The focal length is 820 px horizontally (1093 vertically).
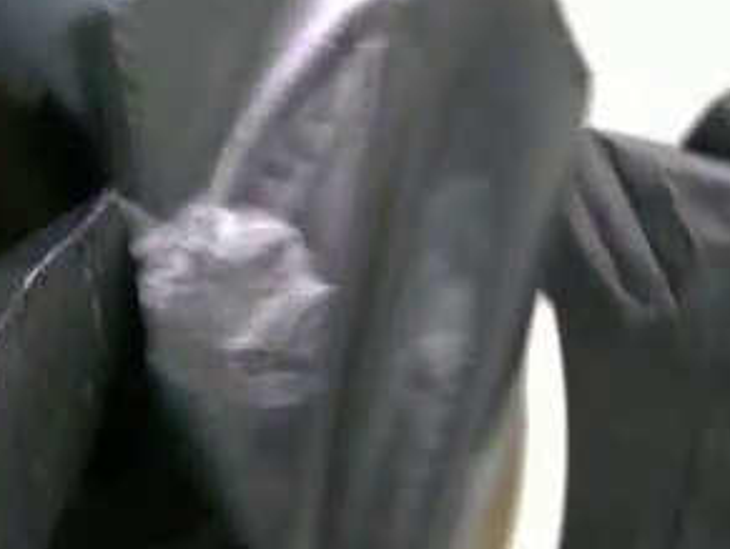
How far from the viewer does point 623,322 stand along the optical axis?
423 mm

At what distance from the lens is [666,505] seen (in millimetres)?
406

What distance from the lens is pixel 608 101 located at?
0.492 m

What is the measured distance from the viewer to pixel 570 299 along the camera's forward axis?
0.437 meters

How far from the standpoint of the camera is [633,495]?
41.3 cm

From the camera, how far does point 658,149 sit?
1.462ft

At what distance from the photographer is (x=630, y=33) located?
48.7 cm

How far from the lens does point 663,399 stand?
16.09 inches
